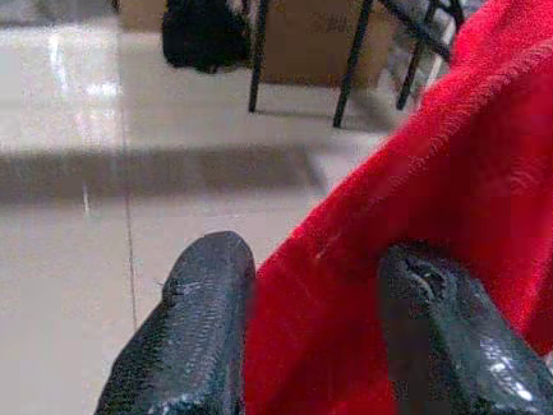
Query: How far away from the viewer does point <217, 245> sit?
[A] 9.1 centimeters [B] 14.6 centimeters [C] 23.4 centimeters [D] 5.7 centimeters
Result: [A]
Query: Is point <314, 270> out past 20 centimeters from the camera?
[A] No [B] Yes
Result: [A]
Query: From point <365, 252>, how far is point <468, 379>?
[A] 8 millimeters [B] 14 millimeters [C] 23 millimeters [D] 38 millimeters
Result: [D]
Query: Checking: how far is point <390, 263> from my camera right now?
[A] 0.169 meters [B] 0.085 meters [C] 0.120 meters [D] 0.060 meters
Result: [B]
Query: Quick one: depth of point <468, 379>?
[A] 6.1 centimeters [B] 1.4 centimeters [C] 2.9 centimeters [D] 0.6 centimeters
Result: [A]
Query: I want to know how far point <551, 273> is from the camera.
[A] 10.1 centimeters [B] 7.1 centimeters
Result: [A]
